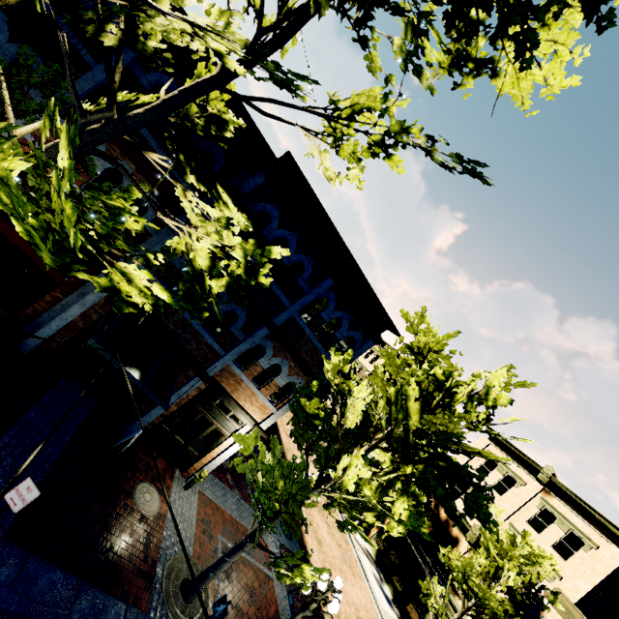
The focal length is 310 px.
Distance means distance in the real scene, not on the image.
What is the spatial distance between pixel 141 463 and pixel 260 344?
17.8 ft

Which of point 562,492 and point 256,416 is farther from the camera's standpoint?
point 562,492

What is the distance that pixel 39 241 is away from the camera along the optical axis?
2.93 metres

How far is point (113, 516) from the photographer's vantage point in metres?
8.11

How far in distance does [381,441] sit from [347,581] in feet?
53.2

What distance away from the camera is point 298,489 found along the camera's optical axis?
7832 millimetres

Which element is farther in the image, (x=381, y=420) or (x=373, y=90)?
(x=381, y=420)

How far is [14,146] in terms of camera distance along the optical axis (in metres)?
3.60

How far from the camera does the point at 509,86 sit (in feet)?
23.7

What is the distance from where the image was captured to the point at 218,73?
18.5 ft

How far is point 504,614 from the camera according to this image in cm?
1600

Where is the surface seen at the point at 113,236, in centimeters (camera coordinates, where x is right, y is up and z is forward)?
(-305, 114, 481)

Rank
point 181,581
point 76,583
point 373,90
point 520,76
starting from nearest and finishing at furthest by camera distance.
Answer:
point 373,90
point 76,583
point 520,76
point 181,581

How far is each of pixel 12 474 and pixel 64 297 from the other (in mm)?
4895

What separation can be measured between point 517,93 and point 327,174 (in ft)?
15.9

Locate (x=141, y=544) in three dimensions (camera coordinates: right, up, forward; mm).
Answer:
(-4503, -6293, 8305)

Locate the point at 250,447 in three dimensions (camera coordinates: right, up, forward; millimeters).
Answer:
(-1663, -3917, 8797)

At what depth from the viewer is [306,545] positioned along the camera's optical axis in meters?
16.9

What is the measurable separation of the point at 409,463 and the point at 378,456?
251 cm

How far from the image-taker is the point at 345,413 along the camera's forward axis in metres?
8.90

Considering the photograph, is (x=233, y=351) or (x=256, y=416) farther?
(x=256, y=416)

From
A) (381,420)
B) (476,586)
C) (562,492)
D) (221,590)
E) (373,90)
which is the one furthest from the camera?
(381,420)

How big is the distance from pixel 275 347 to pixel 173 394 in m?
3.72
